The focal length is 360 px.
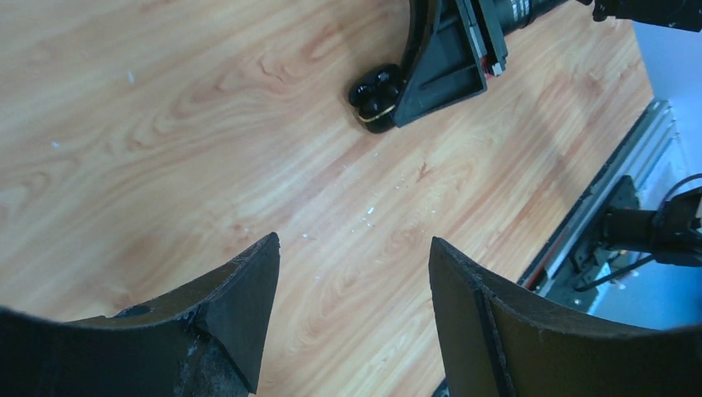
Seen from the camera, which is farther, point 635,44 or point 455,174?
point 635,44

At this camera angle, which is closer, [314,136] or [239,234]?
[239,234]

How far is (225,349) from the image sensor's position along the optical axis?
0.284 ft

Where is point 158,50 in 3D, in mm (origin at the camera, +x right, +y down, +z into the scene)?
(-143, -109, 255)

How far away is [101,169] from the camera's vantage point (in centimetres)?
24.0

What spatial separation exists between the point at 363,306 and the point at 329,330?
1.60 inches

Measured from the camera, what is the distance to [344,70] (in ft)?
1.08

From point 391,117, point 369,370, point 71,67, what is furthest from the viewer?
point 369,370

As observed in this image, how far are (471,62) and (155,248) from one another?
0.922ft

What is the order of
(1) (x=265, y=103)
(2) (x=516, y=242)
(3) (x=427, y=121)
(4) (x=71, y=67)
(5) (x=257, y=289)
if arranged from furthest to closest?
(2) (x=516, y=242), (3) (x=427, y=121), (1) (x=265, y=103), (4) (x=71, y=67), (5) (x=257, y=289)

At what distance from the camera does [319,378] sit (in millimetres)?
325

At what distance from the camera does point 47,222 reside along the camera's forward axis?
0.745 feet

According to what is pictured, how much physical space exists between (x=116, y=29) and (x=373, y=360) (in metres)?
0.35

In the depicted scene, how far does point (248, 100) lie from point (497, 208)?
1.021 feet

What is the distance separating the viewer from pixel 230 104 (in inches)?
11.04

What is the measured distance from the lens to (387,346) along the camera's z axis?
1.187 ft

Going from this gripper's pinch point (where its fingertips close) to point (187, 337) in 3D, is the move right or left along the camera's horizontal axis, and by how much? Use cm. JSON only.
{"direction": "left", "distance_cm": 3.0}

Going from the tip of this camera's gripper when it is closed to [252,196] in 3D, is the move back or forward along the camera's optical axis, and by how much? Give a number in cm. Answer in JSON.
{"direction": "forward", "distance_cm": 14.2}

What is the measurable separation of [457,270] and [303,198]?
21.9 cm

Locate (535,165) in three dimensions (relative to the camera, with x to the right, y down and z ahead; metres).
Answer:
(0.235, -0.049, 0.471)

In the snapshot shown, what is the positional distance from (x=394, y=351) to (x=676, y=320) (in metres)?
0.69

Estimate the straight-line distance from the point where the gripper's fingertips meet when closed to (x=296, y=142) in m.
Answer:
0.18

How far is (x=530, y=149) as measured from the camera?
464 mm

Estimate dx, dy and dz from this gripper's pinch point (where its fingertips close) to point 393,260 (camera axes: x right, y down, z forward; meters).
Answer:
(0.038, 0.041, 0.213)

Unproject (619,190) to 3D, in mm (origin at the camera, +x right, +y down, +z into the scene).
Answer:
(418, -18, 564)

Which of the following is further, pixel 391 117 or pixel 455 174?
pixel 455 174

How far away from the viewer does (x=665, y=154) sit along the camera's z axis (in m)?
0.66
